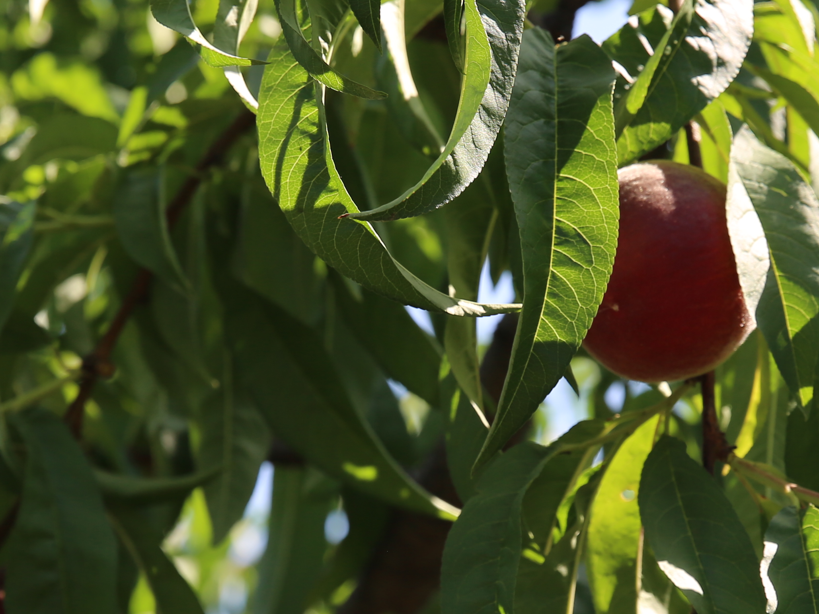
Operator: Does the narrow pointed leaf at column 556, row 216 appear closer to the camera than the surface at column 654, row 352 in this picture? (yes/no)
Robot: yes
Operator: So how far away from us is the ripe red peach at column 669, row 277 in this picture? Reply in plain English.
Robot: The depth is 0.659 metres.
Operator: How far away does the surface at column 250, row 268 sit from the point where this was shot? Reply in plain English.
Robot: Estimated at 0.833 metres.
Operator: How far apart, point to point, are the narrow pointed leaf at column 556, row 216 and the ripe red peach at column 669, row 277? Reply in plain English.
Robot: roughly 0.087 metres
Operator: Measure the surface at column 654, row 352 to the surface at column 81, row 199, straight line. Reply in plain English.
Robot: Somewhere around 0.279 metres.
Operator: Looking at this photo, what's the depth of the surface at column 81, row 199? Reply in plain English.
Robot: That's 0.857 metres.
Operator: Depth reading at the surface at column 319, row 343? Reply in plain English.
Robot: Roughly 0.813 metres from the viewpoint.
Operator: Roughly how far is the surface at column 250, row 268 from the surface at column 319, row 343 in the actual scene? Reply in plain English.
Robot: Looks like 0.043 metres.
